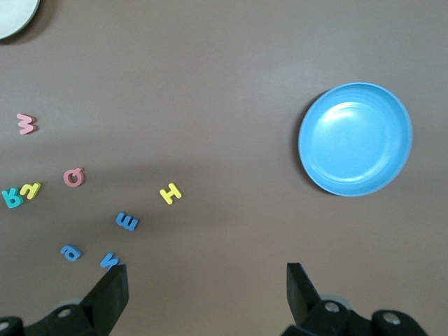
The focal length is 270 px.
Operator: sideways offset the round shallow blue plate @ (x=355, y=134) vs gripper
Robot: Looks like 246 millimetres right.
